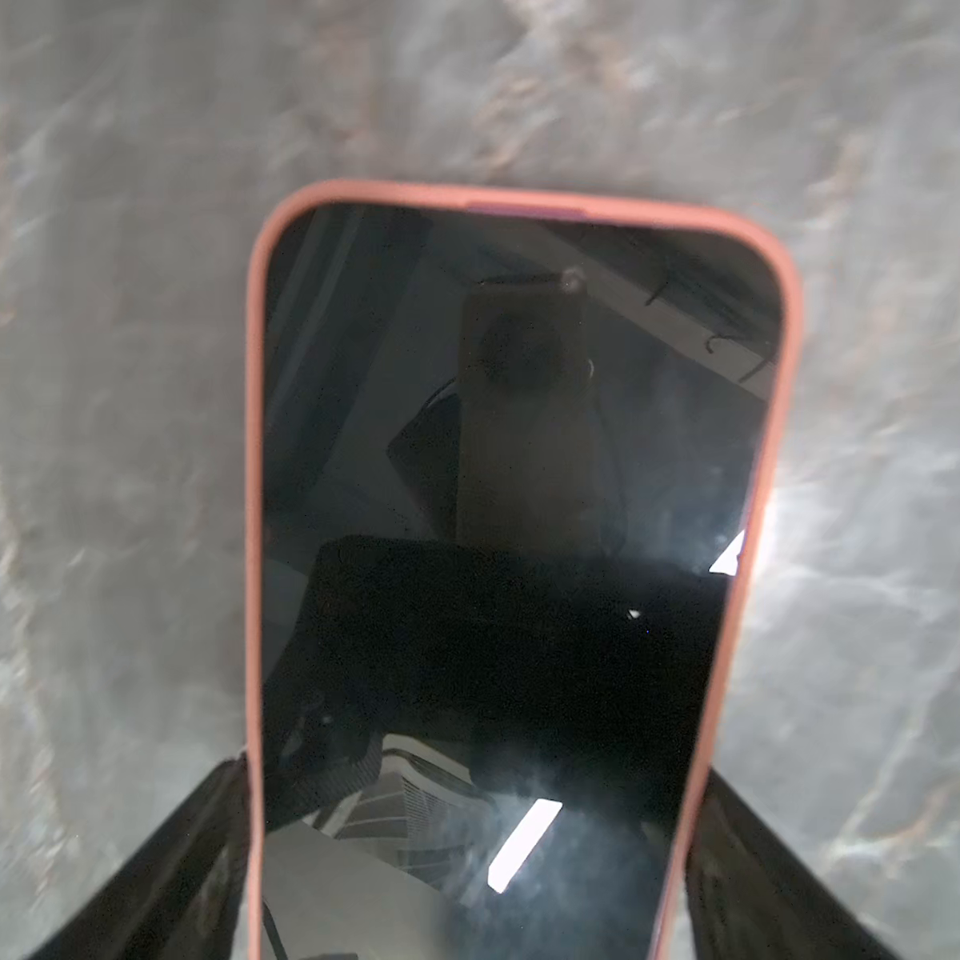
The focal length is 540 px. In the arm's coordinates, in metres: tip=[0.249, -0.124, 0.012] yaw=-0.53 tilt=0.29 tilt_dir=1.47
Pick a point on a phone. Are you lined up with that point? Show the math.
Phone: pixel (510, 498)
Going straight down, the gripper lands at: (459, 776)
Gap right in the picture: about 0.008 m
Gap up in the picture: about 0.049 m
Picture right, in the arm's axes = (cos(yaw), sin(yaw)) = (cos(-0.53), sin(-0.53)) = (0.863, -0.506)
Picture up, in the arm's axes = (-sin(yaw), cos(yaw)) = (0.506, 0.863)
Move = gap right * picture right + gap up * picture up = 0.008 * (0.863, -0.506) + 0.049 * (0.506, 0.863) = (0.032, 0.038) m
Goal = tip + move = (0.249, -0.124) + (0.032, 0.038) = (0.281, -0.086) m
Distance to move = sqrt(0.032^2 + 0.038^2) = 0.050 m
Lined up (within 0.02 m)? 0.050 >= 0.02, so no
